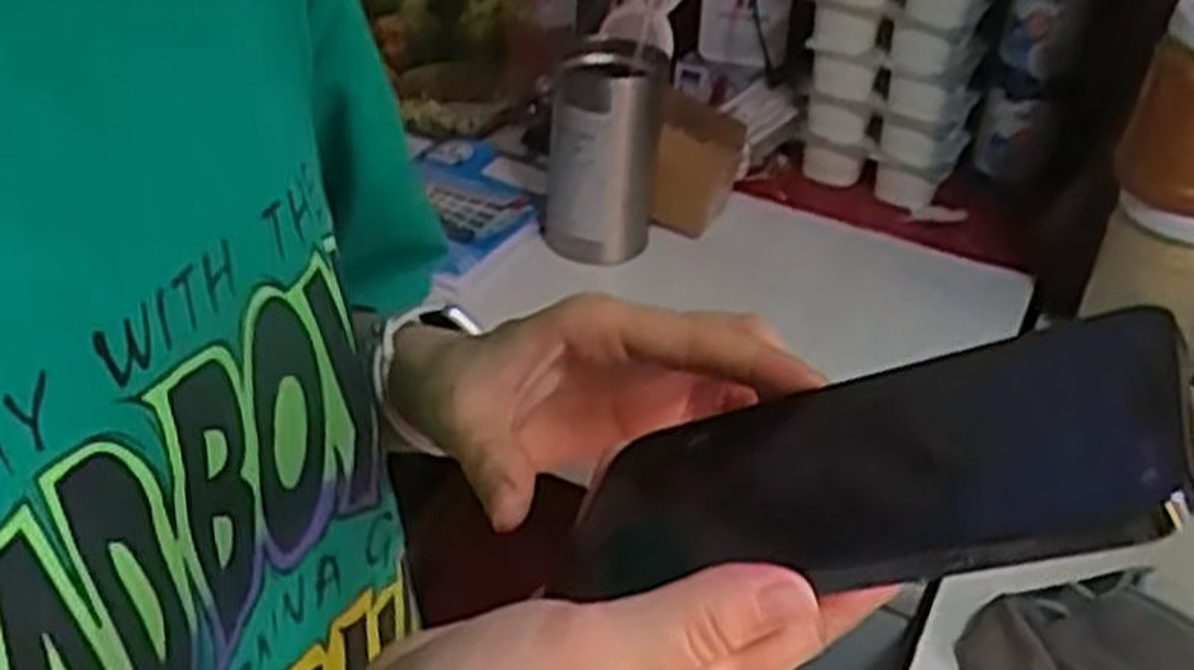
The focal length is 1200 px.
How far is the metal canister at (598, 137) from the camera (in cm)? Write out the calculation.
Edges: (613, 37), (586, 263)
Actual size ≈ 18.9 cm
Apparent size = √((613 - 586)² + (263 - 37)²) = 228 px
Distance from the camera = focal length × actual size / apparent size = 1200 × 18.9 / 228 = 99.5 cm
